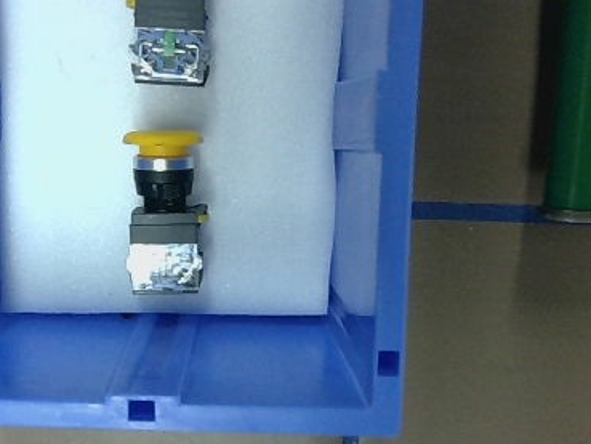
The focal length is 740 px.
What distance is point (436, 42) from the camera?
41.0 cm

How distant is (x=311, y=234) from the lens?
383mm

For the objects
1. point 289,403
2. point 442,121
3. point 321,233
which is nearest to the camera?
point 289,403

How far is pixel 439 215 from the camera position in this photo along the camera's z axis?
423mm

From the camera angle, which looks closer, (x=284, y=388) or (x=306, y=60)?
(x=284, y=388)

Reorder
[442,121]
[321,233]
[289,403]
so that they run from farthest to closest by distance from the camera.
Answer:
[442,121], [321,233], [289,403]

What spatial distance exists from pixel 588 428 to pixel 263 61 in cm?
28.6

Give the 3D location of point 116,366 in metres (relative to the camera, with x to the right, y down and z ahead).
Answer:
(-0.079, 0.063, 0.318)

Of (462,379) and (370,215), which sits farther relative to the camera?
(462,379)

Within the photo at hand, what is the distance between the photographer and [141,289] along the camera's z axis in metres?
0.355

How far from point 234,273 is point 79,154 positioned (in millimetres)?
100

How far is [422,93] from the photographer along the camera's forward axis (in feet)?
1.355

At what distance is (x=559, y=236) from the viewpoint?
0.432 m

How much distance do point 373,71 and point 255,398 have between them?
135 mm

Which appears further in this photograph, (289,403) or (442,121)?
(442,121)

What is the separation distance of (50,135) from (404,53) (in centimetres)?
18.9

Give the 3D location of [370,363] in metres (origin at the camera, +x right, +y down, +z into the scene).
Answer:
(0.029, 0.055, 0.290)

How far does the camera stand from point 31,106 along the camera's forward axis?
36.7 centimetres

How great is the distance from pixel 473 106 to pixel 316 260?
12.3cm

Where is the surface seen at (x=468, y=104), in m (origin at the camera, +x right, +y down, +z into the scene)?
(0.093, -0.063, 0.417)

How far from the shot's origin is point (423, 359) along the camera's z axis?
435 mm

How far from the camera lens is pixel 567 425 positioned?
447 mm

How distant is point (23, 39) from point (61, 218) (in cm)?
9.1
